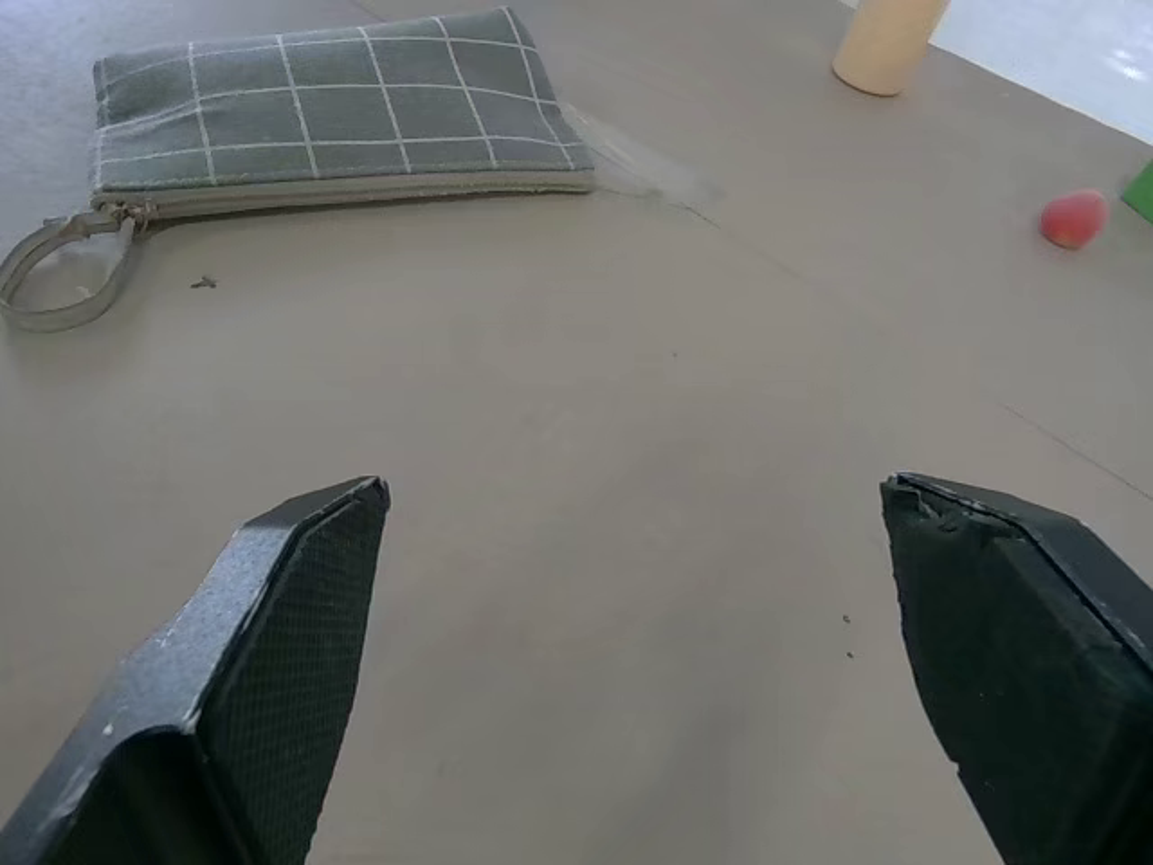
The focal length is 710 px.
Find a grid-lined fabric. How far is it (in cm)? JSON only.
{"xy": [429, 94], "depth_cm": 30.2}
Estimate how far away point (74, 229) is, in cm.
24.0
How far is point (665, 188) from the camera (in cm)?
34.8
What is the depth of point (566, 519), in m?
0.21
